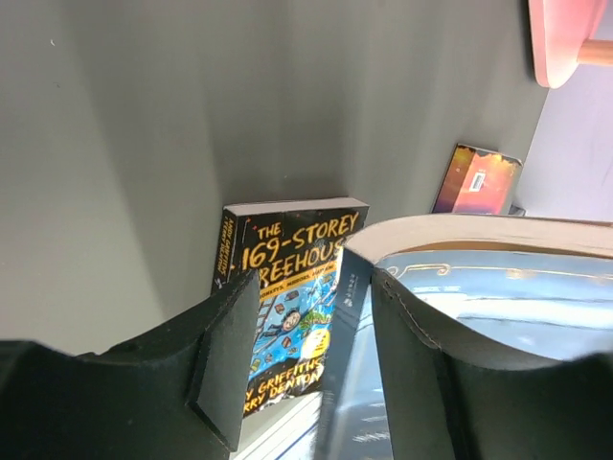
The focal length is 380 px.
> depth of the point at column 258, row 286
about 0.149 m
> Depth reading at the point at column 284, row 362?
about 0.332 m
> How long would a straight line from the point at column 597, row 200 to the point at column 139, row 92 be?
about 0.776 m
> What's the camera depth reading for the point at column 340, row 89?
about 0.268 m
